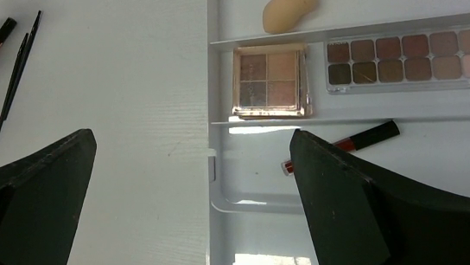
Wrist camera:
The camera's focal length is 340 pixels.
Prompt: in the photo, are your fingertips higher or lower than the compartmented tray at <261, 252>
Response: Higher

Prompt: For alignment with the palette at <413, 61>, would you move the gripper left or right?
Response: Right

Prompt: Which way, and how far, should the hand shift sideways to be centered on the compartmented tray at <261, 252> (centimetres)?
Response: Right: 6.7 cm

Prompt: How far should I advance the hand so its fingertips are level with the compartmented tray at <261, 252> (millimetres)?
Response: Approx. 11 mm

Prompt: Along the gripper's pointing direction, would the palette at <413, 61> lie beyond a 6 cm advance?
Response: Yes

